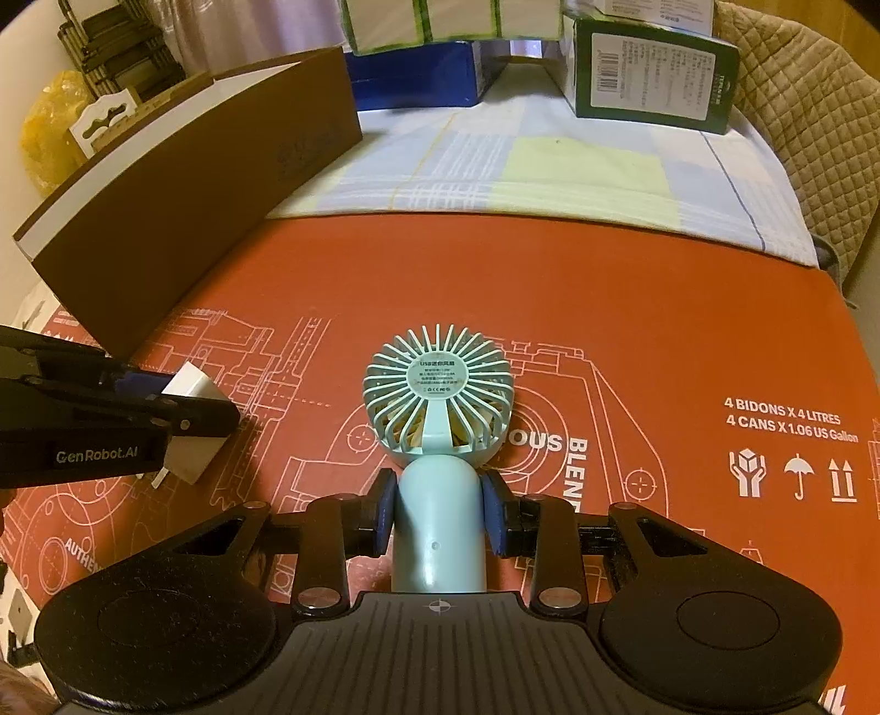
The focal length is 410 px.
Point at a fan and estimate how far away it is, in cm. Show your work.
Position in the image: (441, 395)
Edge pixels: (364, 393), (513, 396)
Apparent span = √((513 − 364)² + (396 − 393)²) = 149 px
True span ≈ 5.5 cm
Depth = focal length × true span / apparent span = 410 × 5.5 / 149 = 15.1 cm
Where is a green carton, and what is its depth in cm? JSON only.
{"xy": [615, 68], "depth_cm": 32.2}
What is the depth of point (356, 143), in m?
0.395
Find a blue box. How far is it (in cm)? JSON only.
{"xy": [444, 73], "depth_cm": 39.1}
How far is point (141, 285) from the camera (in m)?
0.249
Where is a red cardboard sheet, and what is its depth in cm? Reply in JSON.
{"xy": [707, 378], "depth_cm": 19.1}
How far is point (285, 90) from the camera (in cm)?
28.3
